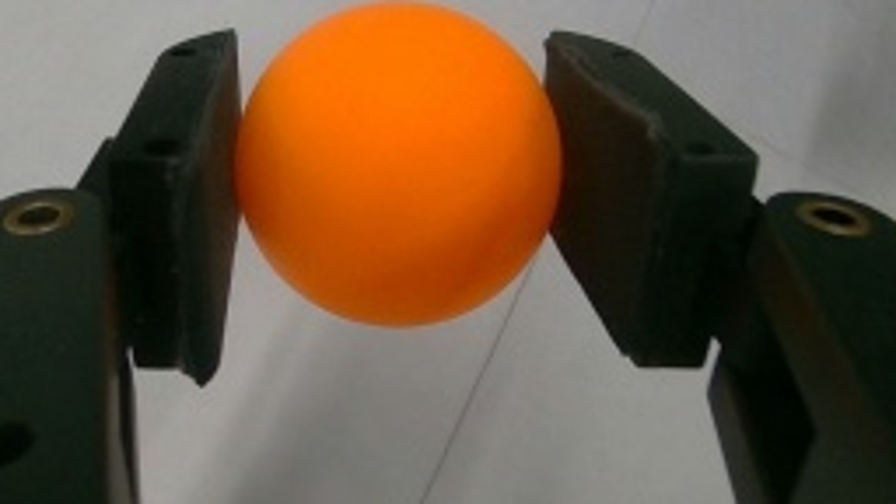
Relative to the camera, the orange ball sits at a depth of 83 mm.
The estimated width of the orange ball is 39 mm.
